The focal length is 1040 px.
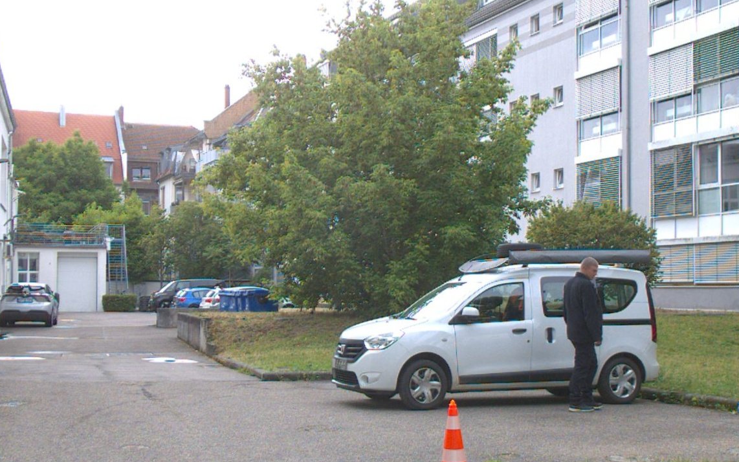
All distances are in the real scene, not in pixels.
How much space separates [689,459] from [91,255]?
59.3 m

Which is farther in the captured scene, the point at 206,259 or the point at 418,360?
the point at 206,259

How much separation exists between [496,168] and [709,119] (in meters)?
12.3

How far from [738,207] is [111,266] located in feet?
156

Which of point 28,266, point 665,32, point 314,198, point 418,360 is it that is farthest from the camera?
point 28,266

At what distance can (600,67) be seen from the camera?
127 ft

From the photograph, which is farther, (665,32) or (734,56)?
(665,32)

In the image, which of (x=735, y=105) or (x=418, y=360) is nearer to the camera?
(x=418, y=360)

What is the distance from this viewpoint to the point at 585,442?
9908 mm

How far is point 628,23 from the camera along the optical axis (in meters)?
37.1

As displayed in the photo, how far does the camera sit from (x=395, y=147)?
942 inches

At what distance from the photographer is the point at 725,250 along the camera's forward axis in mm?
32309

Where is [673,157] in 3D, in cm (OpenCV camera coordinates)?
(997, -230, 3472)

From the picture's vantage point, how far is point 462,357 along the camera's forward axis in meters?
13.0

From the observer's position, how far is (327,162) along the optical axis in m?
24.8

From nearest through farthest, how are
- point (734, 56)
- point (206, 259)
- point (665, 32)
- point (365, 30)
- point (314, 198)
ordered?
point (314, 198) < point (365, 30) < point (734, 56) < point (665, 32) < point (206, 259)

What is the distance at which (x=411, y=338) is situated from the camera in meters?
12.8

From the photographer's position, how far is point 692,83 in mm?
33879

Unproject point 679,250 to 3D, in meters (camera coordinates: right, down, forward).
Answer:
(10.07, 0.62, 34.27)

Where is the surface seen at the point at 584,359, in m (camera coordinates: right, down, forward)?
(2.59, 1.48, 12.67)

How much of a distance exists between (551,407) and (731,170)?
2311cm

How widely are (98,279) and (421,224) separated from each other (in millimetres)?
44704

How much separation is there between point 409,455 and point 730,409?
5.61 meters
